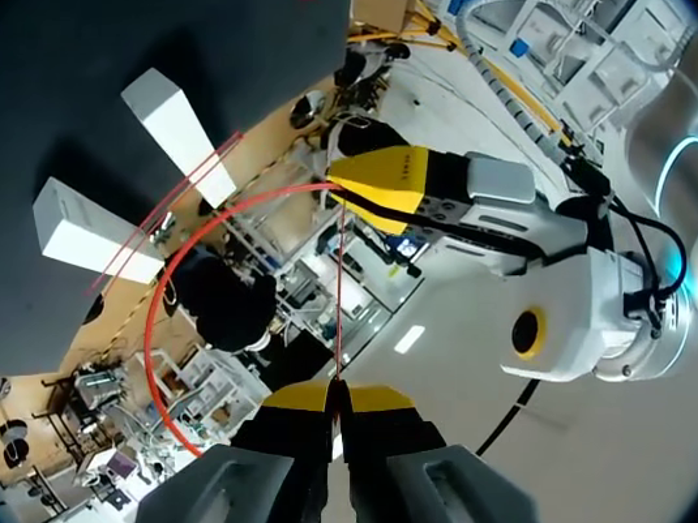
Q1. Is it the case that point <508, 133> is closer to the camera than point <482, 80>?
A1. No

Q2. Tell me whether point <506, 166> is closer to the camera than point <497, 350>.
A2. Yes

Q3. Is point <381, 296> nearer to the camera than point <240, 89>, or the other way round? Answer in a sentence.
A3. It looks like point <240, 89> is nearer.

